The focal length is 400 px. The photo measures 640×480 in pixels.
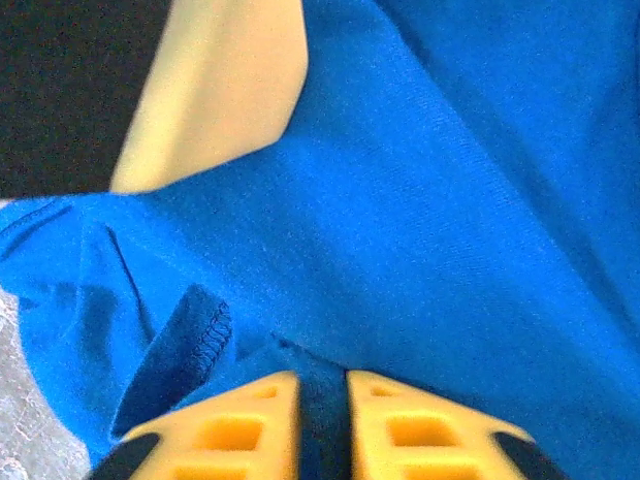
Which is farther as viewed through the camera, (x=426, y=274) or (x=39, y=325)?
(x=39, y=325)

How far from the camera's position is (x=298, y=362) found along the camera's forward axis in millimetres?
89

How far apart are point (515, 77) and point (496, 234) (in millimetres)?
39

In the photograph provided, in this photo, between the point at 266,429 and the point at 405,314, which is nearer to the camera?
the point at 266,429

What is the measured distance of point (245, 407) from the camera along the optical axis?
0.073 m

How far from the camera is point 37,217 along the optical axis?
15.1 cm

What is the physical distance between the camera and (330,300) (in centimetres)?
9.0

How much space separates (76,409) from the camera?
0.390 ft

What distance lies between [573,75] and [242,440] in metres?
0.104

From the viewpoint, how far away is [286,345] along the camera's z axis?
3.62 inches

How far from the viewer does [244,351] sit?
105 mm

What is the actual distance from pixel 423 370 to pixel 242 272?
0.151 feet

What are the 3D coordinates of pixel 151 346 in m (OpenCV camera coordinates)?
(-0.046, 0.029, 0.111)

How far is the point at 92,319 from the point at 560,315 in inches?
5.40

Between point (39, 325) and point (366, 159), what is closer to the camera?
point (366, 159)

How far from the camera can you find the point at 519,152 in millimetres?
92

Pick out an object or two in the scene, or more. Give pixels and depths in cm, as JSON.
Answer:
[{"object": "stitched hem", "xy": [191, 340], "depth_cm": 11.6}, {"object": "t-shirt", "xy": [423, 200], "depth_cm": 8.9}]

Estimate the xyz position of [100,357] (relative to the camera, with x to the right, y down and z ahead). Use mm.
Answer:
(-70, 37, 128)
